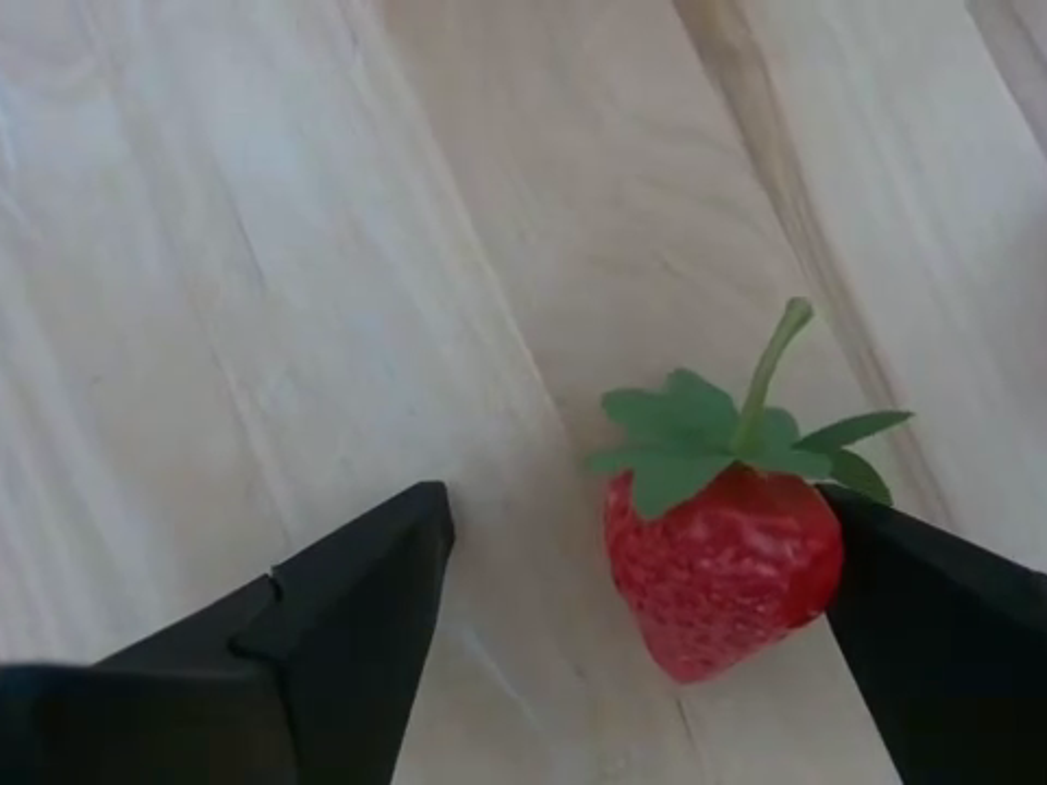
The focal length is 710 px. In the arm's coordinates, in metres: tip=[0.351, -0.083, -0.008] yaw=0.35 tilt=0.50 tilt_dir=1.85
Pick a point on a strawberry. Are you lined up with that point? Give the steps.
Strawberry: pixel (725, 544)
Where the gripper would land: (629, 522)
Error right in the image ~ 0.009 m
Error up in the image ~ -0.002 m
Image right, in the arm's axes = (cos(yaw), sin(yaw)) = (cos(0.35), sin(0.35)) = (0.939, 0.343)
Image up, in the arm's axes = (-sin(yaw), cos(yaw)) = (-0.343, 0.939)
Move = error right * image right + error up * image up = 0.009 * (0.939, 0.343) + (-0.002) * (-0.343, 0.939) = (0.009, 0.001) m
Target = tip + move = (0.351, -0.083) + (0.009, 0.001) = (0.360, -0.082) m
Length of the move = sqrt(0.009**2 + 0.001**2) = 0.009 m
Lined up (within 0.02 m)? 0.009 < 0.02, so yes
